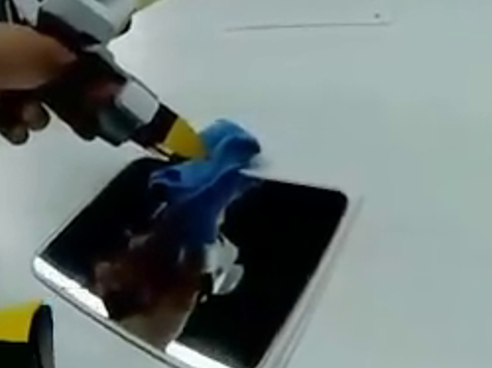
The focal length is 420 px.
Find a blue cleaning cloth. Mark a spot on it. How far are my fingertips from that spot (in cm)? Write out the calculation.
Where the fingertips would meet: pixel (297, 298), depth ≈ 12.8 cm
Blue cleaning cloth: pixel (199, 189), depth ≈ 32.1 cm
Ahead = object depth - fingertip depth = 32.1 - 12.8 = 19.3 cm
Right of the fingertips ≈ -6.1 cm
Down from the fingertips ≈ -0.8 cm
Total distance = √(ahead² + right² + down²) = √(19.3² + (-6.1)² + (-0.8)²) = 20.3 cm
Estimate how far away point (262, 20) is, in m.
0.695
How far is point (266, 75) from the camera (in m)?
0.504
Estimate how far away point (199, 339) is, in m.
0.219
